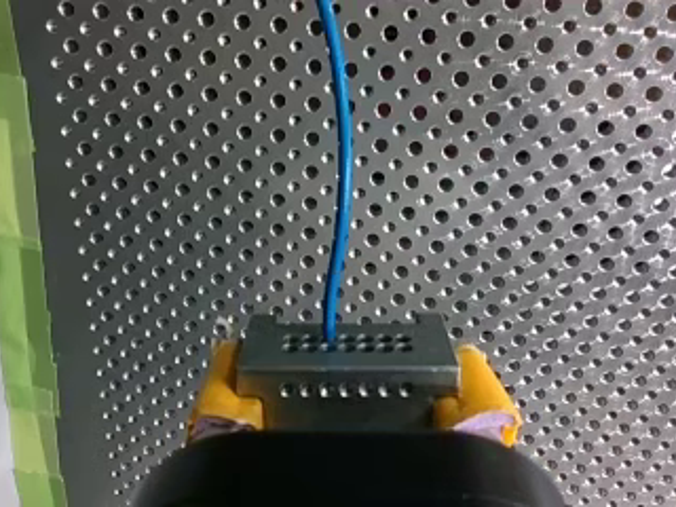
Input: What's the distance from my viewpoint to point [15, 252] (inches)?
Output: 17
Input: Not the pixel distance, the real one: how far is point [229, 148] from point [605, 410] (inches)?
Output: 12
Input: Judging by depth only, is point [672, 332] nearer to the viewer than point [66, 425]?
Output: Yes
Input: Depth reading at point [303, 170] (inches)?
Output: 15
